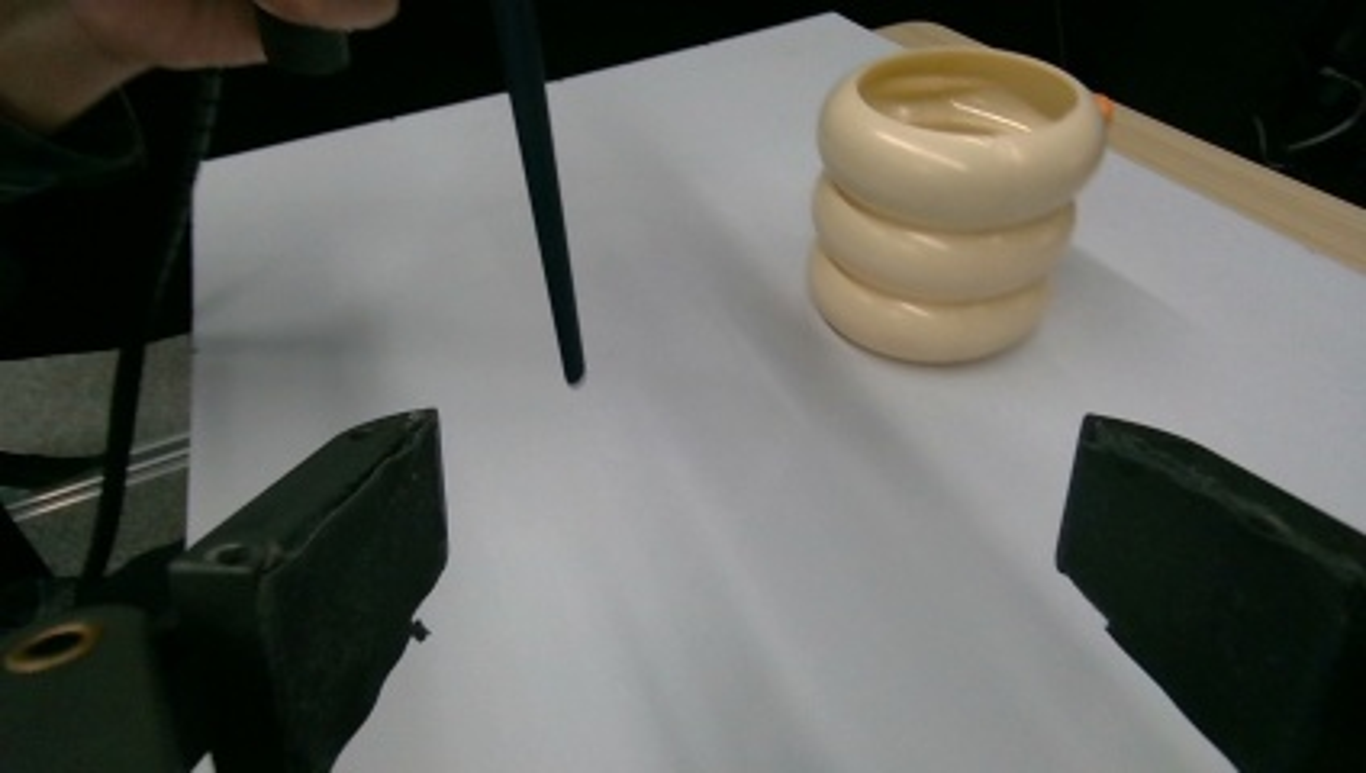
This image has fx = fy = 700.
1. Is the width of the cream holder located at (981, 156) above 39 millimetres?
Yes
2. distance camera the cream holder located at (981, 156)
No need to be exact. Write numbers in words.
Two hundred thirty millimetres
